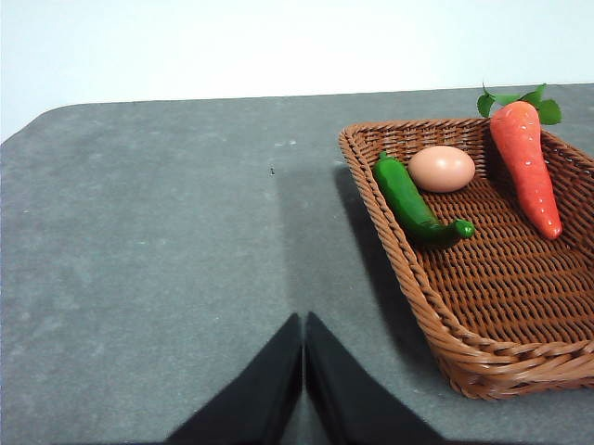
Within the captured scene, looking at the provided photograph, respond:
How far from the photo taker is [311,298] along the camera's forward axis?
0.30m

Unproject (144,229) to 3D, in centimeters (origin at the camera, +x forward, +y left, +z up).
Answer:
(37.8, 14.3, -0.6)

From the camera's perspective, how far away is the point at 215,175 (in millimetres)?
464

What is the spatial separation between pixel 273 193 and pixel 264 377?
0.35m

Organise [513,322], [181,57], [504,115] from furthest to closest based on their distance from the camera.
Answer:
[181,57], [504,115], [513,322]

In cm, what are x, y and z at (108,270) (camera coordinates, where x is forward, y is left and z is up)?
(33.0, 15.3, -3.7)

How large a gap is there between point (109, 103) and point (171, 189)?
34.5 centimetres

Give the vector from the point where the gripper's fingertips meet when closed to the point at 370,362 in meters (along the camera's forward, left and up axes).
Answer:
(0.131, -0.039, -0.055)

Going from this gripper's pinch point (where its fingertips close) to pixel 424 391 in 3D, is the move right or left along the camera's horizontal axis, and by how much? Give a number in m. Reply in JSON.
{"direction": "right", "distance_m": 0.067}

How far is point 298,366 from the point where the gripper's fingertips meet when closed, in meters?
0.02

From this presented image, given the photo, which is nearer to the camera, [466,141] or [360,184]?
[360,184]

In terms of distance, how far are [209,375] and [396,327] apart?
0.398 ft

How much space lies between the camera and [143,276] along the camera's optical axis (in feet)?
1.06

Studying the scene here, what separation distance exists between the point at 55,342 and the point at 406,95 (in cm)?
62.1

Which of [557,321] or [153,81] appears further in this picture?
[153,81]

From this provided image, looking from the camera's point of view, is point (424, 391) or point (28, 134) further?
point (28, 134)

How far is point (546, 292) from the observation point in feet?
0.94

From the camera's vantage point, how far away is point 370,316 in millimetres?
286

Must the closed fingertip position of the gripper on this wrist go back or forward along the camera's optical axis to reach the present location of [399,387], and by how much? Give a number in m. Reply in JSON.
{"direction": "forward", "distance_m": 0.116}

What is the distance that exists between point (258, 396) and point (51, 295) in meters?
0.29

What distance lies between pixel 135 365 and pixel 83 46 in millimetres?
571

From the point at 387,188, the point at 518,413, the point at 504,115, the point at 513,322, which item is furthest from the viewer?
the point at 504,115

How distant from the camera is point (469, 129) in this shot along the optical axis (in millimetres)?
424

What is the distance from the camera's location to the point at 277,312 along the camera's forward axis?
0.950 ft

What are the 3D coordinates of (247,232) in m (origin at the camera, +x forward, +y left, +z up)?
(0.372, 0.050, -0.008)

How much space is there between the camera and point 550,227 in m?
0.33

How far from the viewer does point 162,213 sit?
0.40m
